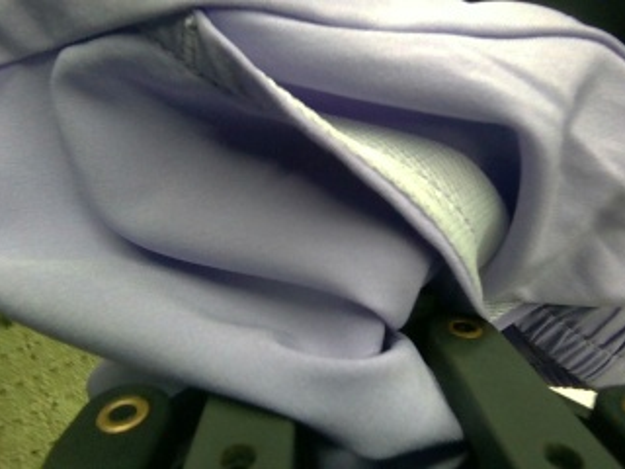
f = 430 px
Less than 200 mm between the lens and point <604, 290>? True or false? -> true
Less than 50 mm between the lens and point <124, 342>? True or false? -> false
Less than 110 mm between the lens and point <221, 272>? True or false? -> true
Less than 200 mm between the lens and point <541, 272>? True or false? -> true
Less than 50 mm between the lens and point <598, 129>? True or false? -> false
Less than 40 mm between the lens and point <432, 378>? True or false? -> false
